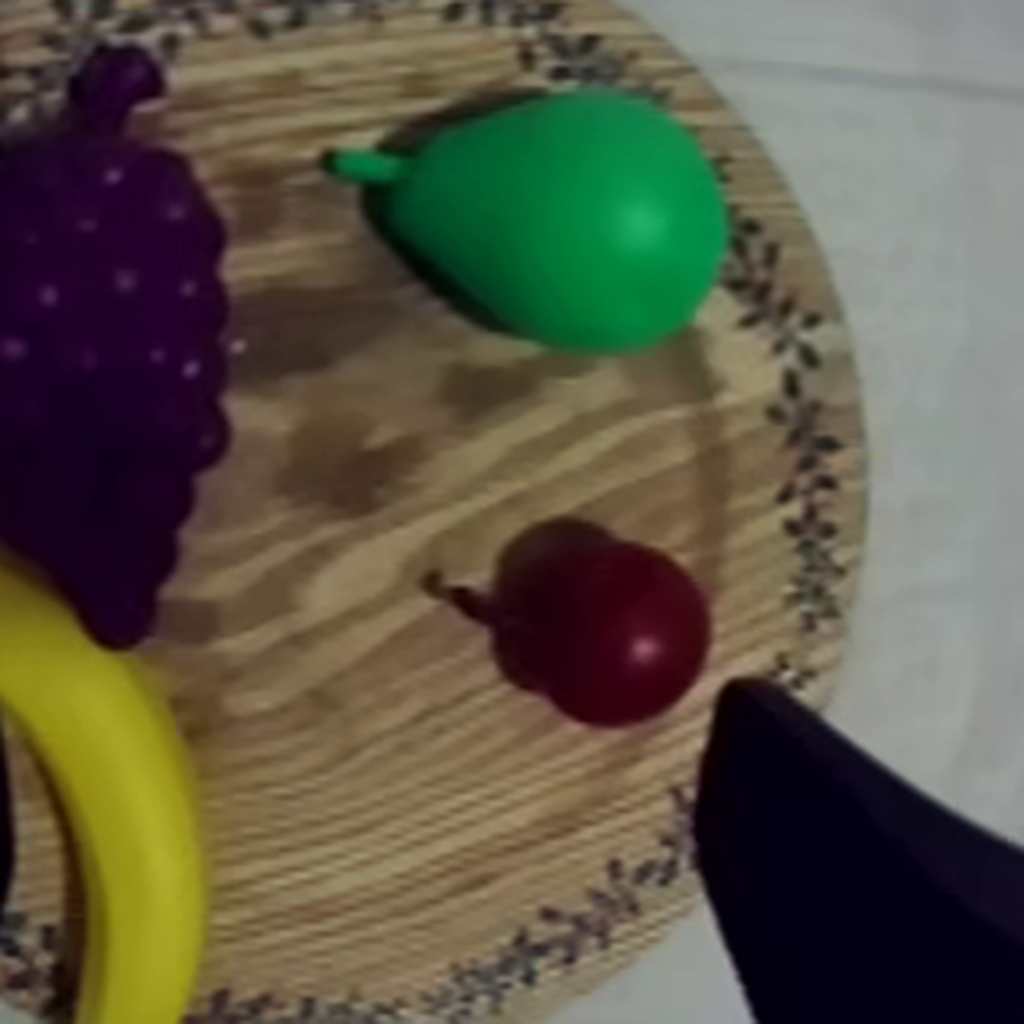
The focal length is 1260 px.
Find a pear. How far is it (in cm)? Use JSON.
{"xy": [554, 203], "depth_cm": 29.4}
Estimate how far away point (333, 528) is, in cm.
34.3
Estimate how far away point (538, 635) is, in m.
0.338
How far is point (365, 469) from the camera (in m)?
0.345
